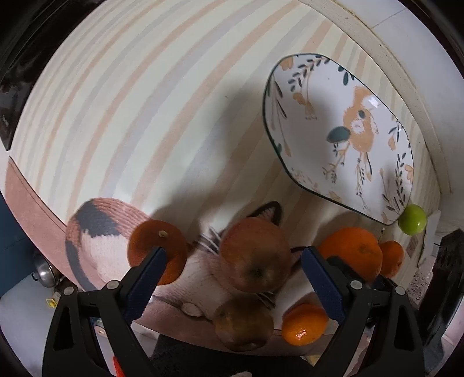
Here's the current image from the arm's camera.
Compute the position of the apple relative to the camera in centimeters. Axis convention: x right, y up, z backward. (1.6, -4.1, -11.9)
